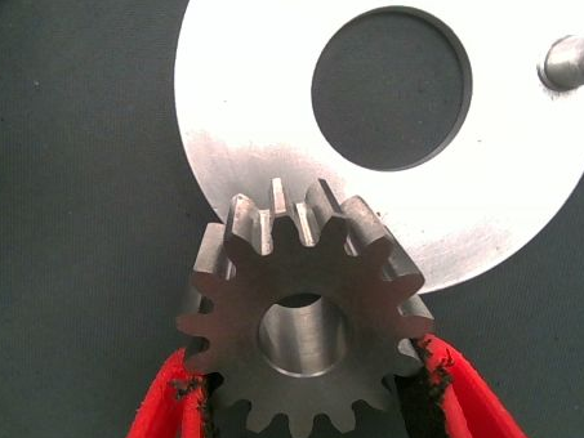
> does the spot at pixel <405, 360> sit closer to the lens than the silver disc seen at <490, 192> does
Yes.
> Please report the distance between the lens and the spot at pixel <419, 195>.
16.3 cm.
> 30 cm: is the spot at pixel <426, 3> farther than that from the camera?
No.
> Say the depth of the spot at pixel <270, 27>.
15.0 cm.
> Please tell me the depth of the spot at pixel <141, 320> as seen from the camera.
17.1 cm.
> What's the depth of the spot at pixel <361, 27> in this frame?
15.7 cm.
